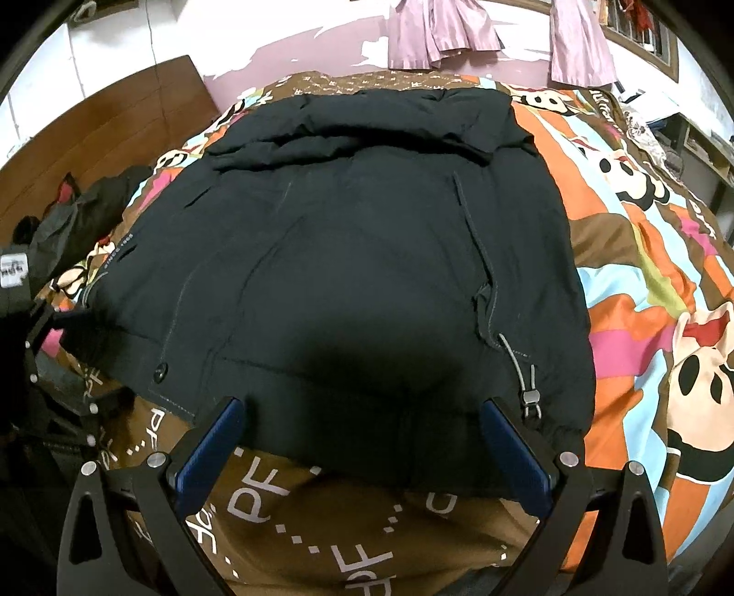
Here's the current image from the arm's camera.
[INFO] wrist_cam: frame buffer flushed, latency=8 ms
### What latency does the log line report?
8 ms

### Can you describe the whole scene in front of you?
A black garment is spread out on a bed covered with a colourful bedspread that has cartoon faces, wavy stripes and a brown lettered section. Two dark gripper fingers with blue pads reach in from the bottom edge. Behind the bed are a partly pink and white wall, pink curtains and a brown wooden board on the left.

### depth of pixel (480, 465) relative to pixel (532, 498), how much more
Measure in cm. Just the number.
5.3

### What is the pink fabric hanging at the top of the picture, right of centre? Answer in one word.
Curtains

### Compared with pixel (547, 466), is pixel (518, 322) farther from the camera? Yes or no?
yes

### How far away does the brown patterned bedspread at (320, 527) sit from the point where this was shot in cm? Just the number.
9.5

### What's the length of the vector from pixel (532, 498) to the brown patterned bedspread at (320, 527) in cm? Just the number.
8.5

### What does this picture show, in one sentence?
It shows a black piece of clothing lying on a bed with a bright patterned cover, seen from just behind my gripper's fingers.

